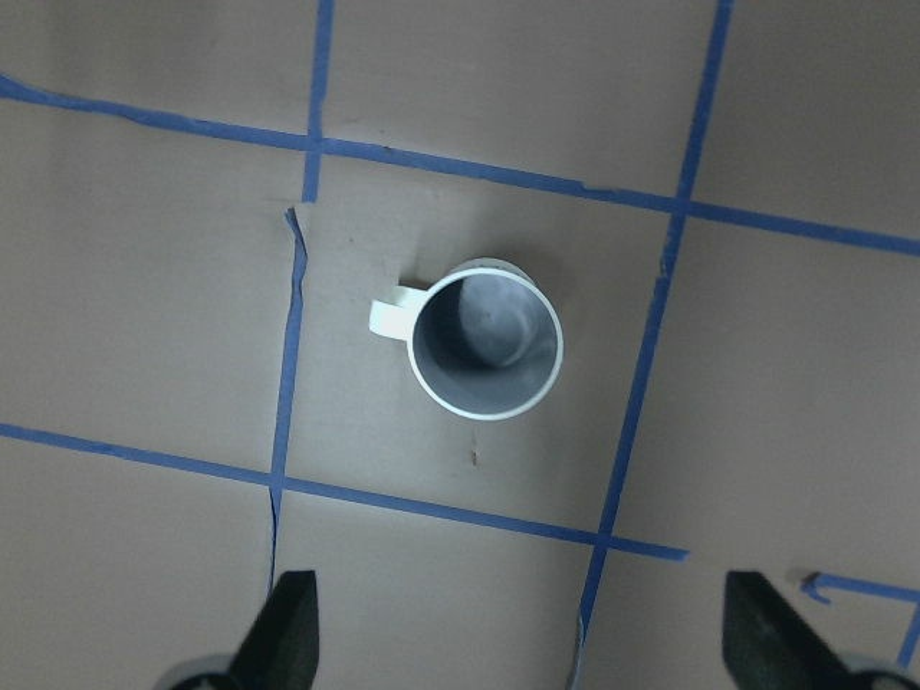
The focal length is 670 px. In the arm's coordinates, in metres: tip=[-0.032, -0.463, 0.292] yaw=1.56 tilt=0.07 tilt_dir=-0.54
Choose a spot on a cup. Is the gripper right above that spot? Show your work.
Cup: pixel (486, 342)
Going straight down, the gripper lands at: (500, 355)
Error right in the picture ≈ -0.009 m
Error up in the picture ≈ 0.008 m
Picture right, in the arm's axes = (cos(yaw), sin(yaw)) = (cos(1.56), sin(1.56)) = (0.011, 1.000)
Picture up, in the arm's axes = (-sin(yaw), cos(yaw)) = (-1.000, 0.011)
Move = error right × picture right + error up × picture up = -0.009 × (0.011, 1.000) + 0.008 × (-1.000, 0.011) = (-0.008, -0.009) m
New position = tip + move = (-0.032, -0.463) + (-0.008, -0.009) = (-0.040, -0.472) m
Length of the move = √((-0.008)² + (-0.009)²) = 0.012 m
Lined up (within 0.02 m)? 0.012 < 0.02, so yes
